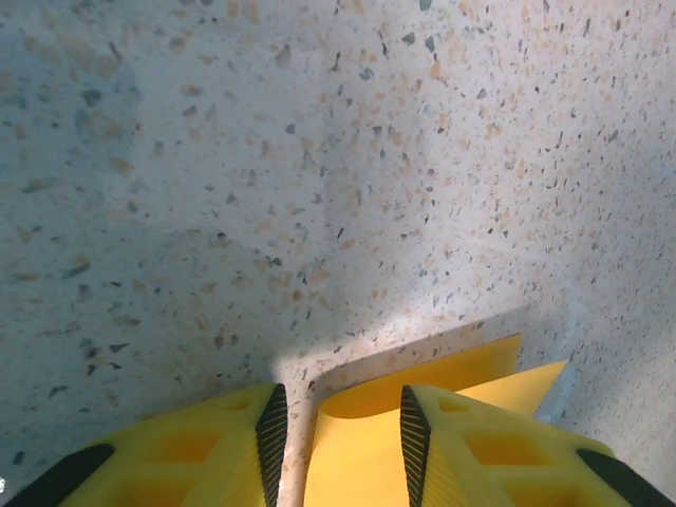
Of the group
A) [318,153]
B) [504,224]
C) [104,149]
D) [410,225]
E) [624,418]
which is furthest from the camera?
[624,418]

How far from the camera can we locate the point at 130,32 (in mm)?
62

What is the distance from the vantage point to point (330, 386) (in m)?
0.104

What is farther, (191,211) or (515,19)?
(515,19)

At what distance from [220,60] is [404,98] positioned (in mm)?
43

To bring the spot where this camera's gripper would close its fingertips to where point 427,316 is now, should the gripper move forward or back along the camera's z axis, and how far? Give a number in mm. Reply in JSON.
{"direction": "forward", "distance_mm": 26}

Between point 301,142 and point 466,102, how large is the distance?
0.164 ft

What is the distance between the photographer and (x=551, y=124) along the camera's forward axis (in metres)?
0.131

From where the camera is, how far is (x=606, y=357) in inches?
8.30

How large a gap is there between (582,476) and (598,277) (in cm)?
15.2

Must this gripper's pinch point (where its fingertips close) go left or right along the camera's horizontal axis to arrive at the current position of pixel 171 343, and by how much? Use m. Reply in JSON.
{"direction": "left", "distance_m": 0.033}

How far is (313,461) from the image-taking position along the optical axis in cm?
10.7

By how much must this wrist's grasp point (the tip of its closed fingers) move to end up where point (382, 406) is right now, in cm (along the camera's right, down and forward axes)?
(1.1, 0.9, 2.3)

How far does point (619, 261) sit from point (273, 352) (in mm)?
177

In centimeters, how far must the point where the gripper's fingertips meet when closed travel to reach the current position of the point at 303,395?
1.2

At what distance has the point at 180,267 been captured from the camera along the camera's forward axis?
0.075 metres

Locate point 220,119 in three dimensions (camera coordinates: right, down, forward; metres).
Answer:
(-0.021, -0.024, 0.073)

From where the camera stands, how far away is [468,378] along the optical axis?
14.0cm

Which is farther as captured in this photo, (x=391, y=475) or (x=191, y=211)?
(x=391, y=475)

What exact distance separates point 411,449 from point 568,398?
15.2 centimetres

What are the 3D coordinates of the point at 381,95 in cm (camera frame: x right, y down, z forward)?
(1.0, -3.5, 9.1)

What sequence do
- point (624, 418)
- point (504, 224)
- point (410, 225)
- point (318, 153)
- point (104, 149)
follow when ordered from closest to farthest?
point (104, 149), point (318, 153), point (410, 225), point (504, 224), point (624, 418)

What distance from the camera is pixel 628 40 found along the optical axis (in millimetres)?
145

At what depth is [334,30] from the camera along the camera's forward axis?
0.264 ft

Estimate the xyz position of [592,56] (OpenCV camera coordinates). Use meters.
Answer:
(0.084, -0.065, 0.134)

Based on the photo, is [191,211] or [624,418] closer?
[191,211]

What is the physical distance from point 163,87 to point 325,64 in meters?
0.032
